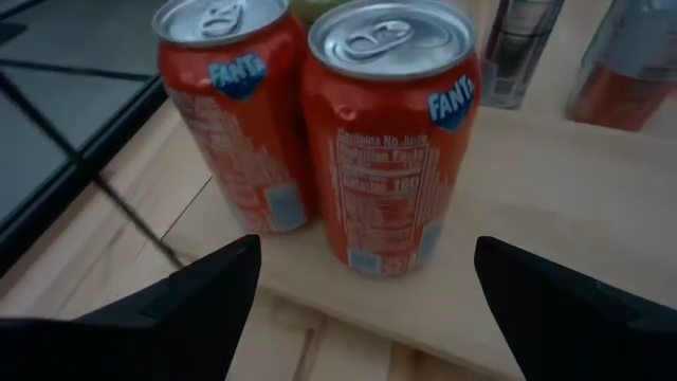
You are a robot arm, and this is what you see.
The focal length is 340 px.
What lateral offset separates the red Zero can at column 391, row 86 from the gripper's fingertips, in centimeters?
Answer:
0.5 cm right.
how much further forward from the gripper tips to the red Zero can at column 391, row 86
I need it in centimeters.
Answer:
0.9 cm.
